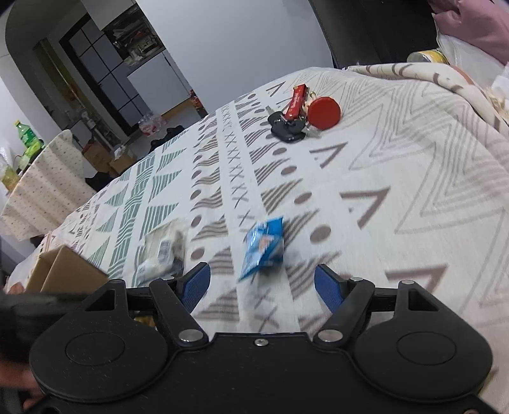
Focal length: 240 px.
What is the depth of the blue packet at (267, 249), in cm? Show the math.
True size ≈ 2.8 cm
Opposite edges: (247, 246), (282, 252)
Apparent size = sqrt((282 - 247)^2 + (252 - 246)^2) = 36 px
Depth = focal length * true size / apparent size = 240 * 2.8 / 36 = 18.7 cm
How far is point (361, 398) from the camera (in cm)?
3.4
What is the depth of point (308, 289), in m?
0.16
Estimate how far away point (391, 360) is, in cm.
4.2
